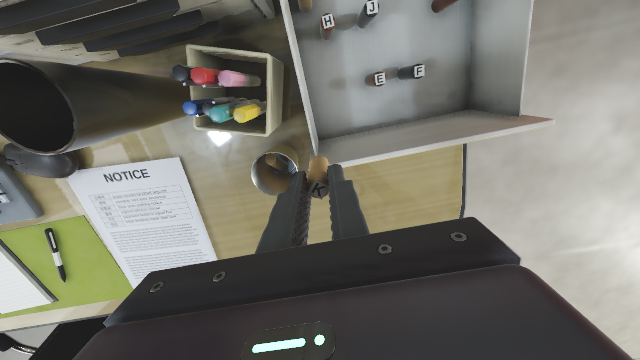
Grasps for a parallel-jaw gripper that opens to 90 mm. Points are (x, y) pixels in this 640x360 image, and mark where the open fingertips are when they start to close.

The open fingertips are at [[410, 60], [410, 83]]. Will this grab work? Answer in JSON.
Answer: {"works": true}

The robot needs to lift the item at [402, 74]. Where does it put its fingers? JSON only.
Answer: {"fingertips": [[409, 87], [410, 56]]}

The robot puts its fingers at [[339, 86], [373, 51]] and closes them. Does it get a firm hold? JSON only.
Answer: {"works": false, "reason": "misses"}

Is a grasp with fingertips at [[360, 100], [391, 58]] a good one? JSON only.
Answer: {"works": true}

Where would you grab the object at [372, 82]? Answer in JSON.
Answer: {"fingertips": [[373, 94], [374, 63]]}

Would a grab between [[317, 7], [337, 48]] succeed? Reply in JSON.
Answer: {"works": true}

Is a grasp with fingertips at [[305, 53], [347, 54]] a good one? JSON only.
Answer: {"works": false, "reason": "misses"}

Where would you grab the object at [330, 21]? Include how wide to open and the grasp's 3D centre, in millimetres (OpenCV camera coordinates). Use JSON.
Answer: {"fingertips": [[312, 27], [342, 29]], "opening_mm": 39, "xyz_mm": [10, -193, 293]}

